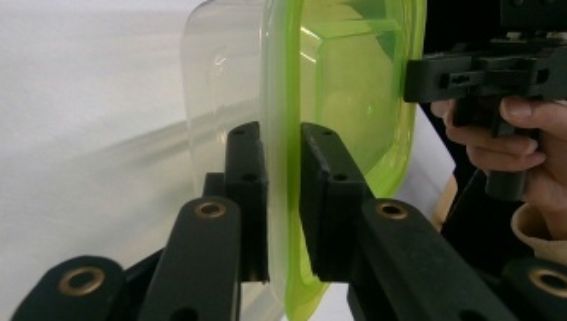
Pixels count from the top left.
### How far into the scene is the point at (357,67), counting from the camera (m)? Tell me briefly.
The point at (357,67) lies at roughly 0.194 m from the camera.

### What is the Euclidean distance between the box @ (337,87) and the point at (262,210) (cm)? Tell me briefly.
Taking depth into account, the box @ (337,87) and the point at (262,210) are 12.1 cm apart.

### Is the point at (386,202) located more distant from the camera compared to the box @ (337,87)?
no

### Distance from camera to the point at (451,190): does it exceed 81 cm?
no

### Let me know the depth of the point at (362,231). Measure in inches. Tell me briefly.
The depth of the point at (362,231) is 3.0 in.

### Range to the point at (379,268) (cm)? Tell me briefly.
The z-distance from the camera to the point at (379,268) is 6.7 cm.

